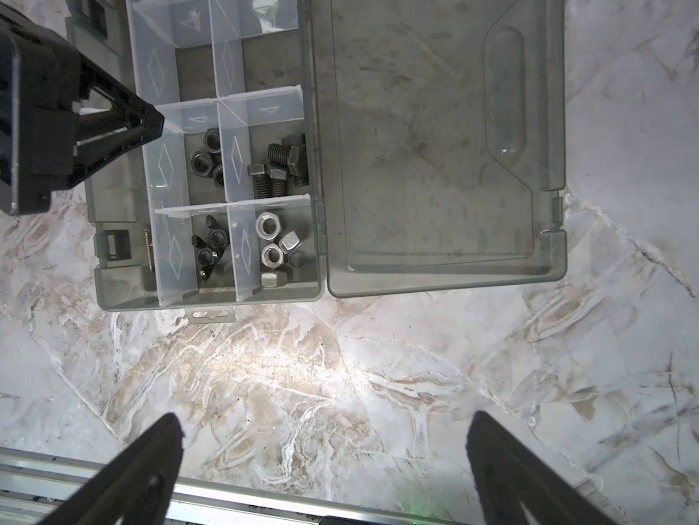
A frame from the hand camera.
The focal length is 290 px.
Prompt: What depth would a depth sensor at the camera report for pixel [231, 368], in centimetres?
Response: I'd estimate 29.0 cm.

Prompt: How long would a straight line from pixel [268, 499] to pixel [178, 429] be, in centimetres?
Response: I get 27.9 cm.

Prompt: Is pixel [178, 429] further back in the scene than pixel [365, 393]? Yes or no?
Response: No.

